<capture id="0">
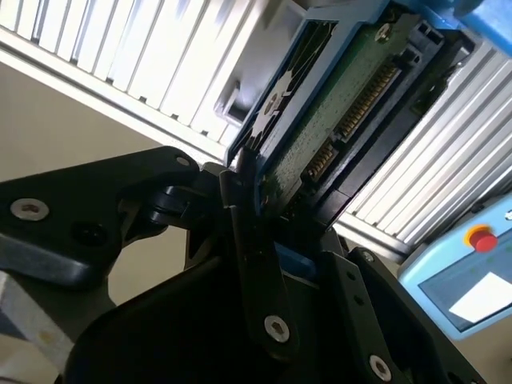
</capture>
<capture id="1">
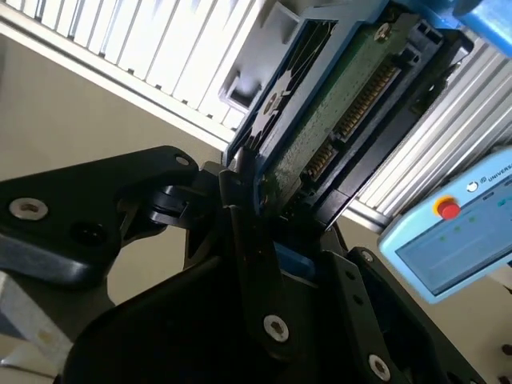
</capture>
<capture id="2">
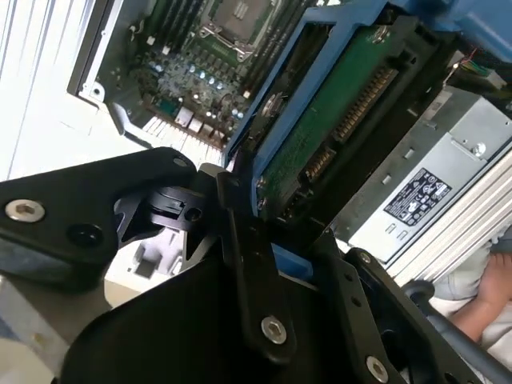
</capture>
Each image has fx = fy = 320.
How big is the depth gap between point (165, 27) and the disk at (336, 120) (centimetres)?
About 30.5 cm further away.
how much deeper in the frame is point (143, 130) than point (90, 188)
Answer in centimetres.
That's about 25.5 cm.
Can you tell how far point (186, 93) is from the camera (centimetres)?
Looks like 44.6 cm.
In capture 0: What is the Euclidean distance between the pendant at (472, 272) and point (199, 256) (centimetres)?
Roughly 50.9 cm in a straight line.
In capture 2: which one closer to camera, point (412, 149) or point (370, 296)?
Looks like point (370, 296).
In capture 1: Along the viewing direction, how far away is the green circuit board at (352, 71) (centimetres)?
Its depth is about 10.8 cm.
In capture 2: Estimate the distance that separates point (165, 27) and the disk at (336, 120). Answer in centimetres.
It's about 38.6 cm.
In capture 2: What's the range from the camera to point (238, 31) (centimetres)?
I'd say 41.0 cm.
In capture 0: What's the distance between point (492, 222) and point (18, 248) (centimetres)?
Close to 51.1 cm.
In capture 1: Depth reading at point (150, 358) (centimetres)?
Somewhere near 5.8 cm.
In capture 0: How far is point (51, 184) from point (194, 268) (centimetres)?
It's about 4.1 cm.
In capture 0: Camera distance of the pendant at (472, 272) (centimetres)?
Looks like 46.6 cm.
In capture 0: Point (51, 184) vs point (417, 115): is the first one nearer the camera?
yes
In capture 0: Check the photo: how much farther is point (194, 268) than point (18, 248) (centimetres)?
About 2.3 cm.
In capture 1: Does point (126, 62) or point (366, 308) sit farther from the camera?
The more distant is point (126, 62).
